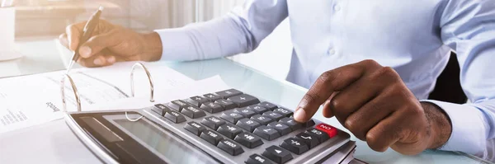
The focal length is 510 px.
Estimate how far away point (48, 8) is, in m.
1.188
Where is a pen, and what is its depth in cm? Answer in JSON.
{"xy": [86, 35], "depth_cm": 86.2}
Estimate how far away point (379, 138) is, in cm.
52.8
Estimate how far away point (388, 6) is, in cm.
90.0
